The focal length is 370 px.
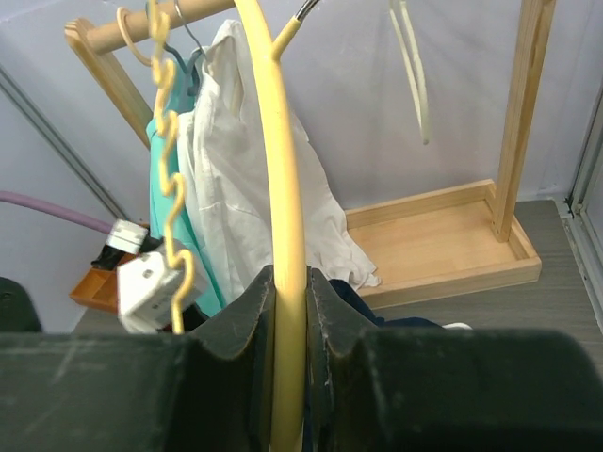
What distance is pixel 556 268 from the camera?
0.66 meters

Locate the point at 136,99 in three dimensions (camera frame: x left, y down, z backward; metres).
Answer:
(0.215, -0.176, -0.493)

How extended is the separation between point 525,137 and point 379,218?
362mm

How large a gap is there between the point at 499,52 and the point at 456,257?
0.37 m

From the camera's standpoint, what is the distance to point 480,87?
2.169 feet

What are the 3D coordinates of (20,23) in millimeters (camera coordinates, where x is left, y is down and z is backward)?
(562, -422, -747)

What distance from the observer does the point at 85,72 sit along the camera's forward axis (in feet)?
2.64

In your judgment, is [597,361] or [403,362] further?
[597,361]

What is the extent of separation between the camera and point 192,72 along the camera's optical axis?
48.4 cm

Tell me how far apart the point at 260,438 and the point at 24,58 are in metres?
1.03

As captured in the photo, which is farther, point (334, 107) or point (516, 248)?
point (334, 107)

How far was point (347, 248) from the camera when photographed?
2.681 feet

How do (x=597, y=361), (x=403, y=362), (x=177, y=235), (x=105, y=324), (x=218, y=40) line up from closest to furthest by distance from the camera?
(x=403, y=362) → (x=177, y=235) → (x=218, y=40) → (x=597, y=361) → (x=105, y=324)

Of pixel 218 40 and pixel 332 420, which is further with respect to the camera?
pixel 218 40

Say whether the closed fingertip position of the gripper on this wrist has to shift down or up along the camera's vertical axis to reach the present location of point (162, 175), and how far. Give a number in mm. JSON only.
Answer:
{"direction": "up", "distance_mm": 77}

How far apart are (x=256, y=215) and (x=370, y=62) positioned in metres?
0.42

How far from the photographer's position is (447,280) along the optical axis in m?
0.66

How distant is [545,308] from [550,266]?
9.3cm

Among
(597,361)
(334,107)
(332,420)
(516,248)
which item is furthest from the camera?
(334,107)

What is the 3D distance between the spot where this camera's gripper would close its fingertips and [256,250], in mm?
281

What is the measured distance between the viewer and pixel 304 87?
0.73 metres

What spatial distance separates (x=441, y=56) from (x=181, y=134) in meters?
0.48

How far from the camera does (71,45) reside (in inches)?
16.48

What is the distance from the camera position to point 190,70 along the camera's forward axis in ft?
1.56

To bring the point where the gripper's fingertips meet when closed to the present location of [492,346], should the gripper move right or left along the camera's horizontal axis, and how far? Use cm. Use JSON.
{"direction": "right", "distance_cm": 2.0}

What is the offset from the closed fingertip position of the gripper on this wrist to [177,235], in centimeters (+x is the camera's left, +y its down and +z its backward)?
(12.6, -1.2, -25.0)

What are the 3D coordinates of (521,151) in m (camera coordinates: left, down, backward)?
(-0.340, -0.119, -0.553)
